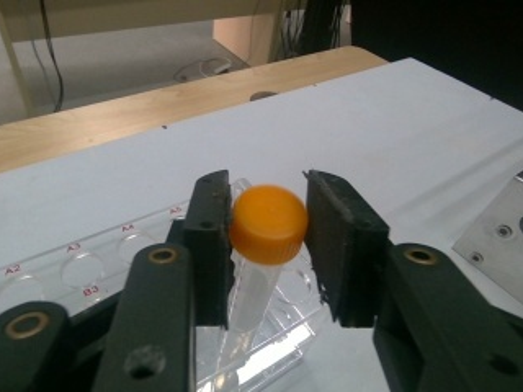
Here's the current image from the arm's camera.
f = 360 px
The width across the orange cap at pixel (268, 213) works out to 0.7 in.
